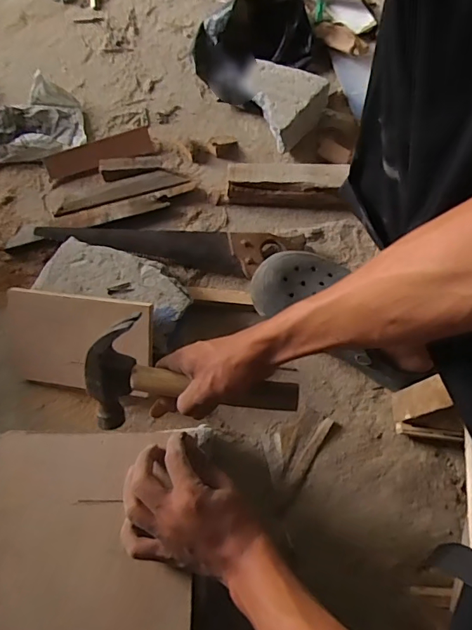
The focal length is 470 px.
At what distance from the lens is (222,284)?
2.329ft

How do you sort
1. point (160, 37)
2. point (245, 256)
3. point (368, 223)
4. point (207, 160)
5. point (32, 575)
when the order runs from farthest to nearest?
point (160, 37) > point (207, 160) > point (245, 256) > point (368, 223) > point (32, 575)

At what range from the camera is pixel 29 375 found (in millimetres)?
649

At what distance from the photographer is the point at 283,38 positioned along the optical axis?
2.576 ft

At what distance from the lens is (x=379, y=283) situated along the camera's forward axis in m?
0.339

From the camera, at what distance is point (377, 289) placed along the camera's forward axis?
341 mm

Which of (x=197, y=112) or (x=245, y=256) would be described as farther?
(x=197, y=112)

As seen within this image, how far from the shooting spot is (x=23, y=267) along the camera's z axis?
72.2cm

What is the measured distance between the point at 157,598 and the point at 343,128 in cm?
72.7

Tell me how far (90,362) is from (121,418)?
0.249 ft

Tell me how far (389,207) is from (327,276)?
0.161m

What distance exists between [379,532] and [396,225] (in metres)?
0.389

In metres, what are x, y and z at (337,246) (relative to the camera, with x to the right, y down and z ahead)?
(0.156, -0.106, 0.726)

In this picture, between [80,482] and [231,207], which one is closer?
[80,482]

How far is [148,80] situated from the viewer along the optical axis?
83.9cm

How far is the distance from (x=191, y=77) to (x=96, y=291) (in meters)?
0.455

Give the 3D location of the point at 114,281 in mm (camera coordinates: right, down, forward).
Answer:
(-164, -46, 637)

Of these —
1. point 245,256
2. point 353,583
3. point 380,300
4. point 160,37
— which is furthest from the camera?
point 160,37

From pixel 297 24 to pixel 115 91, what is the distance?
33.6 cm

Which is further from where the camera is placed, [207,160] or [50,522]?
[207,160]

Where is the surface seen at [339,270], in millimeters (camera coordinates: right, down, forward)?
(142, -60, 643)

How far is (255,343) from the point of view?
419 mm

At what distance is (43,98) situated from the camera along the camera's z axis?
2.623 feet
